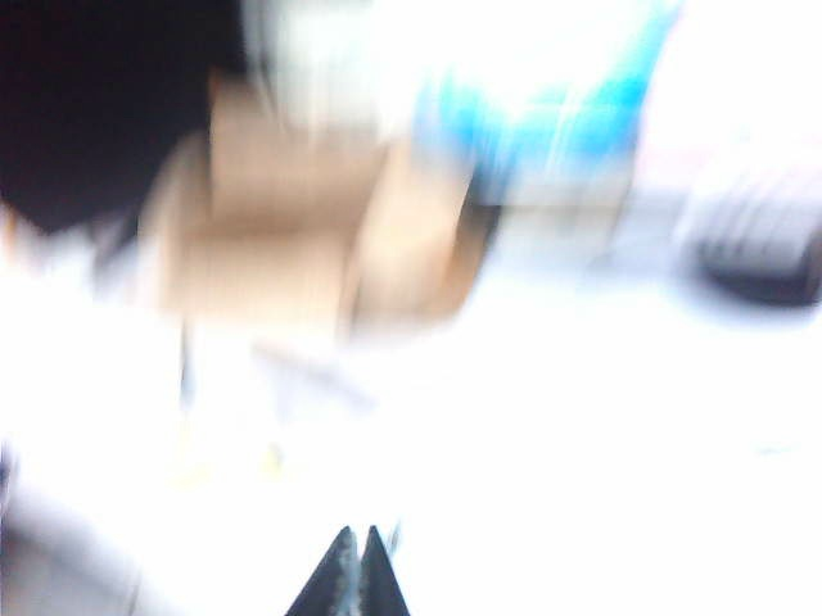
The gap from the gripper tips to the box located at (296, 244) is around 0.30 m.
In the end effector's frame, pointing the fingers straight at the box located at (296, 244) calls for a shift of 0.08 m to the left and 0.08 m down.
